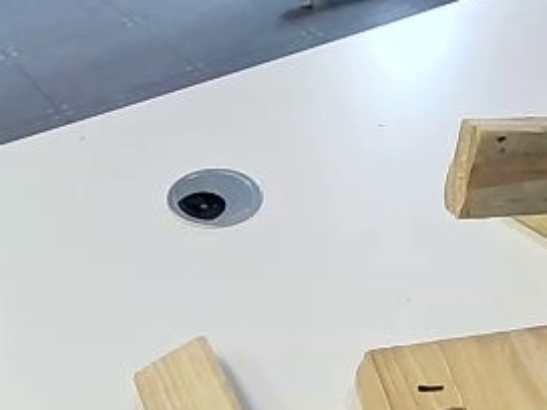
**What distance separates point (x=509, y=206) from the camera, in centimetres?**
16.2 cm, roughly.

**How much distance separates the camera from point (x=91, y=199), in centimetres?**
I'd estimate 37.7 cm.

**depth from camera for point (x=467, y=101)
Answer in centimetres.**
Approximately 47.3 cm.

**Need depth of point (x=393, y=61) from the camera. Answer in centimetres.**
Roughly 52.4 cm from the viewpoint.

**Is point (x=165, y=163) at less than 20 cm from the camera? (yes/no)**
no

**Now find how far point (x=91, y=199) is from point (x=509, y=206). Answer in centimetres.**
Straight line: 27.6 cm.

